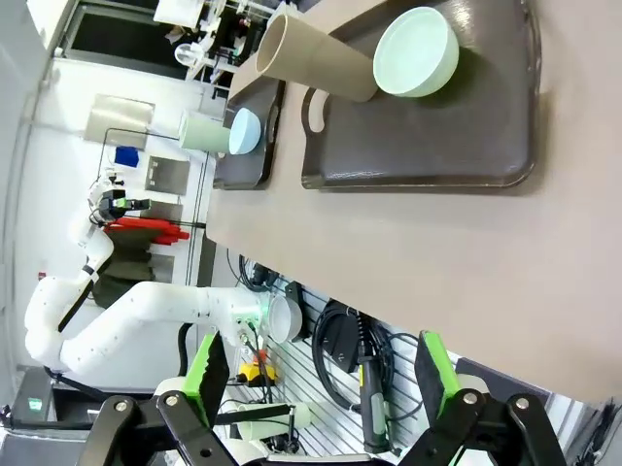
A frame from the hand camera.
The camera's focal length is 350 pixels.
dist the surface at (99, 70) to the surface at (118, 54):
1 ft.
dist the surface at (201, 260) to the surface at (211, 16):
10 ft.
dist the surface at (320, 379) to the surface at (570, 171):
2 ft.
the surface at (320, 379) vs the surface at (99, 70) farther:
The surface at (99, 70).
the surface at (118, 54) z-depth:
12 ft.
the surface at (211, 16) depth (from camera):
9 ft.
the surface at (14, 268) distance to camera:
11 ft.
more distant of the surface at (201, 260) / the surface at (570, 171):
The surface at (201, 260).
